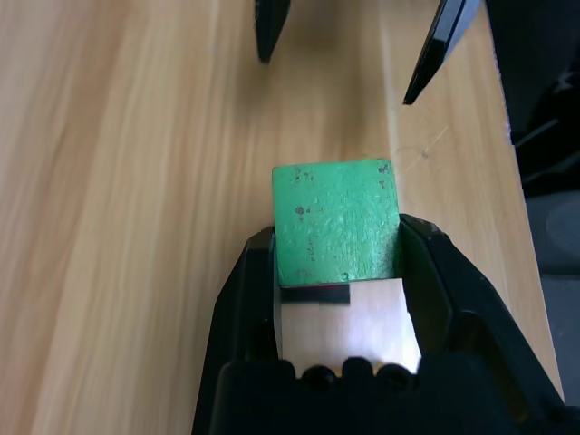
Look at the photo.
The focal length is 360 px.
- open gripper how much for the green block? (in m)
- 0.041 metres
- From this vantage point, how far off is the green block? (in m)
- 0.120 metres
